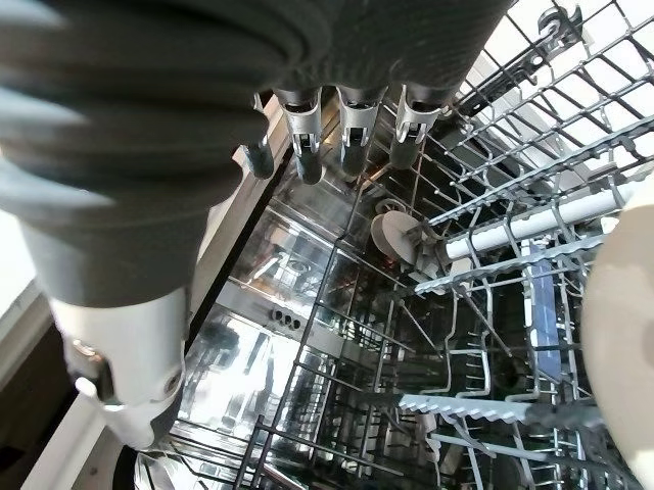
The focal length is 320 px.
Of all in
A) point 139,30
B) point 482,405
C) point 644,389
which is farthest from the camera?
point 482,405

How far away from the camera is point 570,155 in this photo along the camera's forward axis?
0.223 metres

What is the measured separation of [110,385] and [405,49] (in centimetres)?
9.5

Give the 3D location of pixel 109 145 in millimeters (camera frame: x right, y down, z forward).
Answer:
(-27, -16, 44)

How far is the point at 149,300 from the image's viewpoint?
0.061 metres

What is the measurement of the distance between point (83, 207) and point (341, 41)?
55 mm

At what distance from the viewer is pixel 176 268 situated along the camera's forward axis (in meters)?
0.061

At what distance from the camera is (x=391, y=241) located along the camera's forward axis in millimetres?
316

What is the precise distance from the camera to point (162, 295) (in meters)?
0.062

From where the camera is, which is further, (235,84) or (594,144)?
(594,144)

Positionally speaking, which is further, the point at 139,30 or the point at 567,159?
the point at 567,159

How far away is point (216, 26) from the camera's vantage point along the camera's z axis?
4.4 centimetres

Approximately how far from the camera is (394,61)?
0.239ft

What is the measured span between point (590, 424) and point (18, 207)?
0.176 meters

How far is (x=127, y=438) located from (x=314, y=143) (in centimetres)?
14.8

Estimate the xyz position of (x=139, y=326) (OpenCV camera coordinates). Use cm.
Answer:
(-3.3, 1.2, 6.3)

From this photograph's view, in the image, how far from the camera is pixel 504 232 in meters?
0.266

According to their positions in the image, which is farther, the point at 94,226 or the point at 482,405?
the point at 482,405

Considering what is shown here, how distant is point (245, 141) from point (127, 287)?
34 millimetres

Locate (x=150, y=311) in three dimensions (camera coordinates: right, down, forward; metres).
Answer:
(-0.031, 0.010, 0.063)

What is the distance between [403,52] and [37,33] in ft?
0.212

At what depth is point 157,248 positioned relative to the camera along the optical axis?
0.056 metres

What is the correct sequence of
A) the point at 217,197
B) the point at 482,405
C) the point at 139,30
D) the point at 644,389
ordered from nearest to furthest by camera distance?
the point at 139,30, the point at 217,197, the point at 644,389, the point at 482,405
